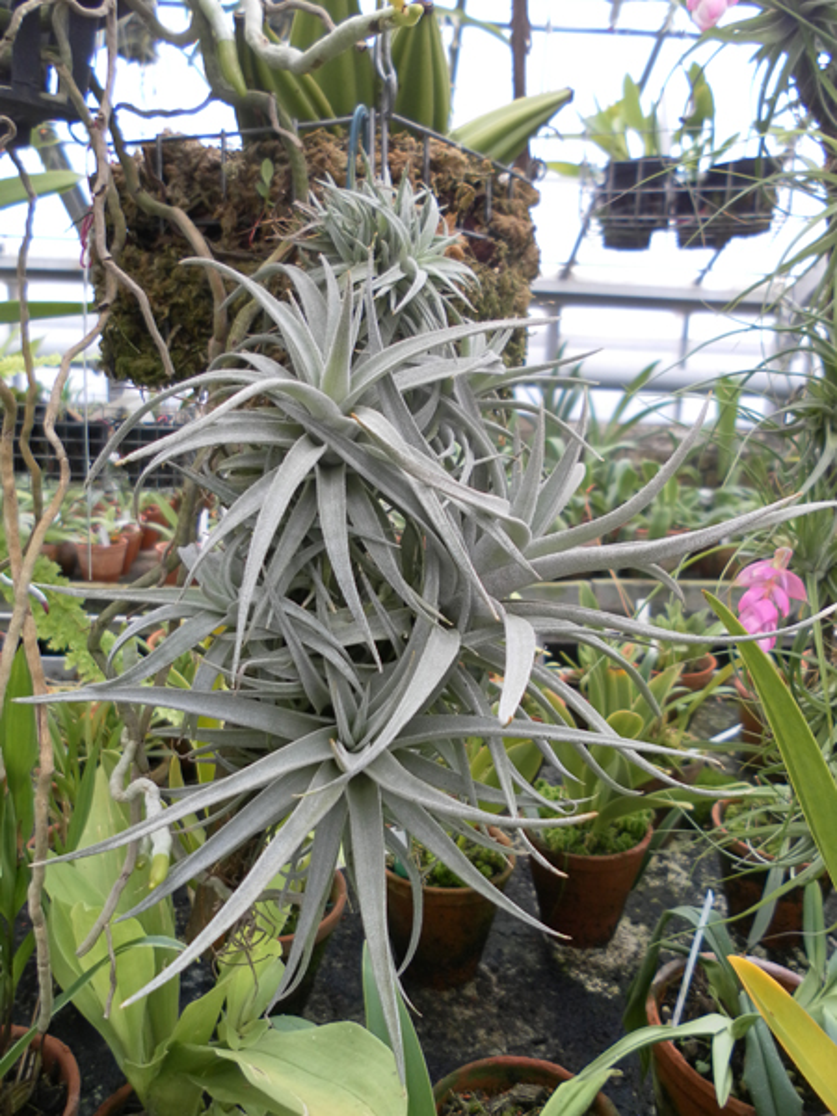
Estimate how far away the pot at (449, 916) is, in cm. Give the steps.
Edges: (512, 858), (415, 983)
Physical size: about 16.6 cm
Apparent size = sqrt((512 - 415)^2 + (983 - 858)^2) = 158 px
Focal length: about 900 px
Distance = focal length * physical size / apparent size = 900 * 16.6 / 158 = 94.6 cm
